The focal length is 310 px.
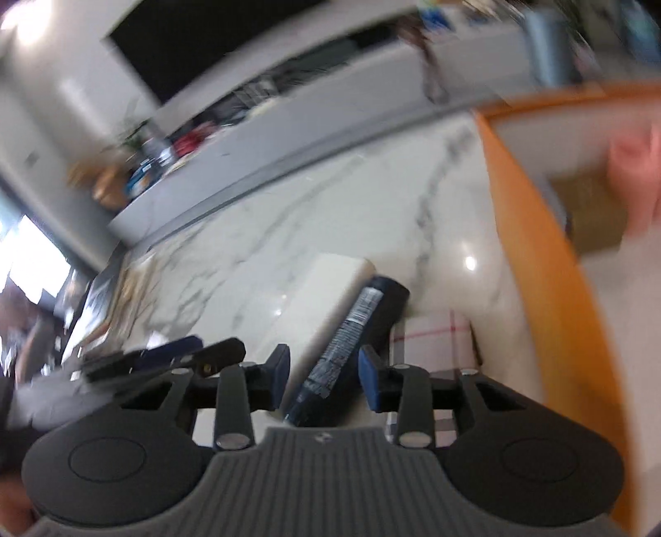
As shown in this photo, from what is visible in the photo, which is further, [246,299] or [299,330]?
[246,299]

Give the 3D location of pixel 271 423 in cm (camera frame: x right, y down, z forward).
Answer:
(-4.4, 11.7, 22.6)

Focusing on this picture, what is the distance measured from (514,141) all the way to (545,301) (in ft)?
0.401

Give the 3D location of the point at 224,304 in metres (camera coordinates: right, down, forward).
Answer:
(-0.125, 0.033, 0.367)

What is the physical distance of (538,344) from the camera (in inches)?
6.46

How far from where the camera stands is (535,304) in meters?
0.158

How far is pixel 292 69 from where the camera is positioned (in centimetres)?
144.0

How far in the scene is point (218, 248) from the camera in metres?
0.465

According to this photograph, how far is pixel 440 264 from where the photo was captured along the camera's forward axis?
0.254 meters

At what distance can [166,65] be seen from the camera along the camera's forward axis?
1286 millimetres

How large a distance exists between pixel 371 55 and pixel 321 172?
1323 millimetres

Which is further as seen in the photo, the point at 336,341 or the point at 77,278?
the point at 77,278

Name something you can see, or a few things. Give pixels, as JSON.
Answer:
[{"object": "dark blue bottle", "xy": [352, 343]}]

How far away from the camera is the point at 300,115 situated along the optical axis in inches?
56.35

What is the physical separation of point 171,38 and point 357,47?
1040 mm

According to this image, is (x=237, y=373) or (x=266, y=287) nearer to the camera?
(x=237, y=373)

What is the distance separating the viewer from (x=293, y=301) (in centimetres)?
26.7

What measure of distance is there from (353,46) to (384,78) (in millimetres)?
329
